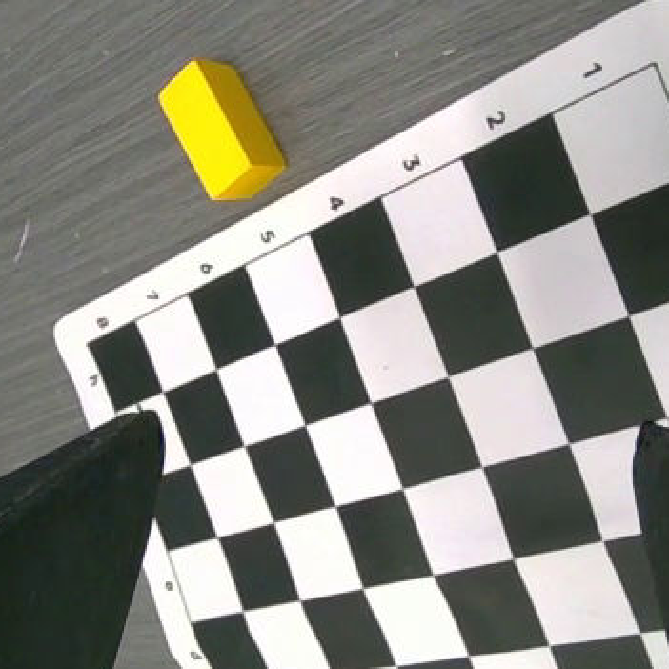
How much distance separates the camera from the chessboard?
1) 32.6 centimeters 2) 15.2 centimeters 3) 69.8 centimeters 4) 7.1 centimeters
1) 32.6 centimeters

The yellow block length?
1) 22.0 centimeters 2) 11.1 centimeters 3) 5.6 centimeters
3) 5.6 centimeters

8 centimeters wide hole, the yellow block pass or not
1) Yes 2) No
1) Yes

